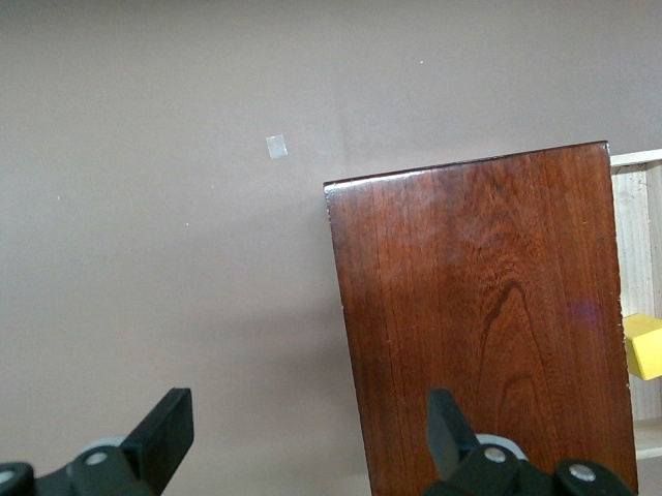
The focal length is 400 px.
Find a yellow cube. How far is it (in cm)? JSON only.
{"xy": [642, 328], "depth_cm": 43.3}
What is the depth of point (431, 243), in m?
0.359
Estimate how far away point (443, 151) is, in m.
0.555
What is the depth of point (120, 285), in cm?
57.0
